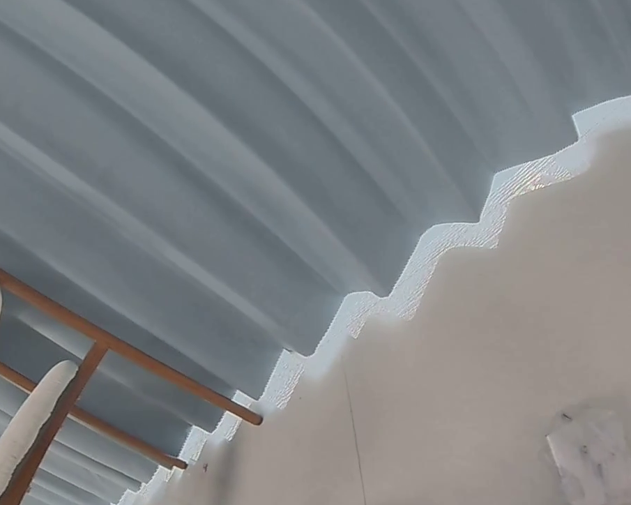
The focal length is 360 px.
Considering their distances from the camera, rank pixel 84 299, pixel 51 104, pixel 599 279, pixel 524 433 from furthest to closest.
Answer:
1. pixel 84 299
2. pixel 51 104
3. pixel 599 279
4. pixel 524 433

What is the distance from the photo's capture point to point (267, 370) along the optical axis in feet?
2.62

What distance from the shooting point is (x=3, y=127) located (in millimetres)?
490

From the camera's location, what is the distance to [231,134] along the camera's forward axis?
53.8cm

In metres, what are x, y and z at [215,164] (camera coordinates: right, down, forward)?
(-0.171, -0.157, 0.626)

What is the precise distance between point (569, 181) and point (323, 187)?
41.9 centimetres

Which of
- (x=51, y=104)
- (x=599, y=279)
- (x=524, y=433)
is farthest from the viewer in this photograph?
(x=51, y=104)

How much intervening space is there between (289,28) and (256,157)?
0.20 meters

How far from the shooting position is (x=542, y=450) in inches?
12.30

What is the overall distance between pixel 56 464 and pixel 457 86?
1.48m

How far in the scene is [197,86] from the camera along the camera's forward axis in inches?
20.59

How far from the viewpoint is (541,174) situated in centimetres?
62.7

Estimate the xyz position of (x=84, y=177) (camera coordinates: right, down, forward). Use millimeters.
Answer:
(-377, -143, 547)

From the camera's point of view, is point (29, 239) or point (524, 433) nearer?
point (524, 433)

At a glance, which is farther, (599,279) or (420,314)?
(420,314)

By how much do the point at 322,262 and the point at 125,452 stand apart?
81.2cm

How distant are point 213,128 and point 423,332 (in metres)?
0.46

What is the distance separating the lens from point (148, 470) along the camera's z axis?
35.87 inches

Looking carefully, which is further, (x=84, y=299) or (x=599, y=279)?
(x=84, y=299)

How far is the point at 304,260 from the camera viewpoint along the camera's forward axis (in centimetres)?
73.2

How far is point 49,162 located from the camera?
529 mm

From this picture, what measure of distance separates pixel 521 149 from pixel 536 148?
0.091 feet

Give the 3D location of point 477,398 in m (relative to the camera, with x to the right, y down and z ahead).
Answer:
(0.214, 0.178, 0.422)
